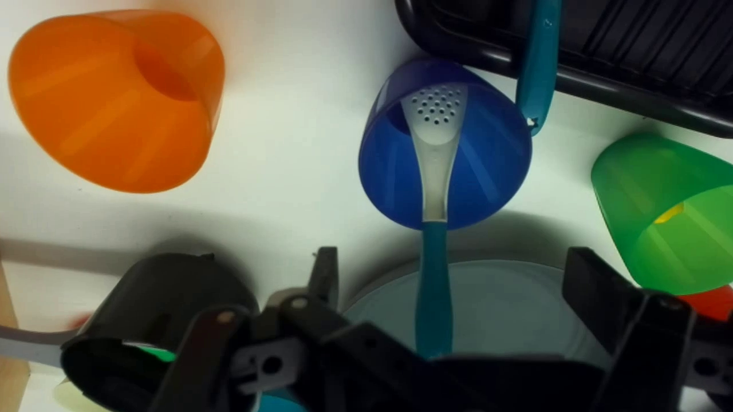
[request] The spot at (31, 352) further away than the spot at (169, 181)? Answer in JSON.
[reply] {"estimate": true}
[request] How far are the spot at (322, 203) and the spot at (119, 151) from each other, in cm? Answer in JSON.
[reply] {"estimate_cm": 13.0}
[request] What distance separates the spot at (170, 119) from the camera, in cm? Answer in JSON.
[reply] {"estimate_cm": 23.3}
